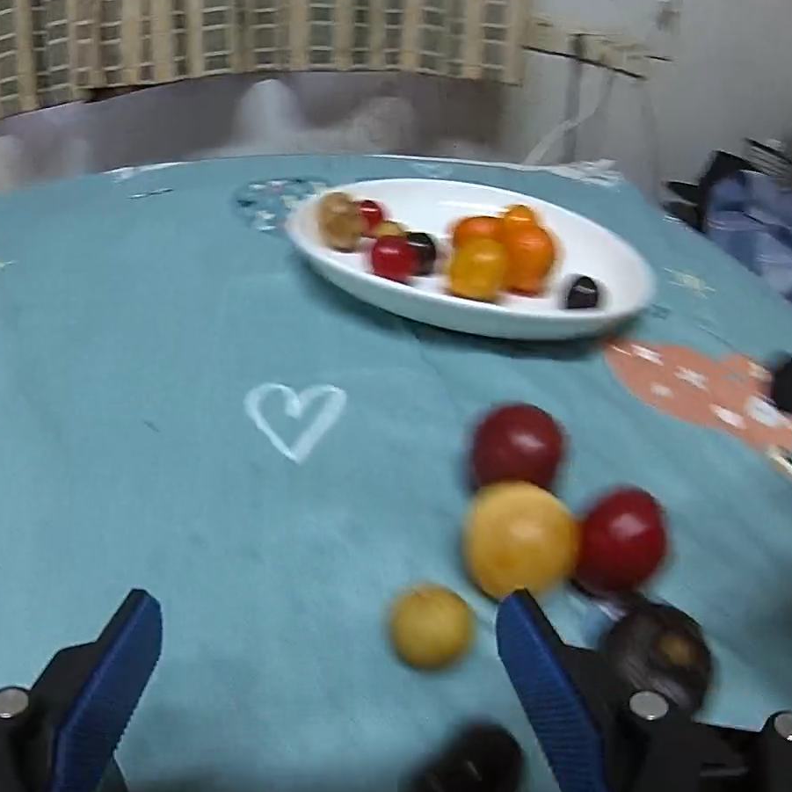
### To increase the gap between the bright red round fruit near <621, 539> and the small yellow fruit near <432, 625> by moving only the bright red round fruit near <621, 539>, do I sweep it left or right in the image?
Right

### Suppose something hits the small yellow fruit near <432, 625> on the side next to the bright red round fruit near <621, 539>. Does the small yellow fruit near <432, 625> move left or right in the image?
Left

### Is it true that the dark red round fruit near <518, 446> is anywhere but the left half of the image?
Yes

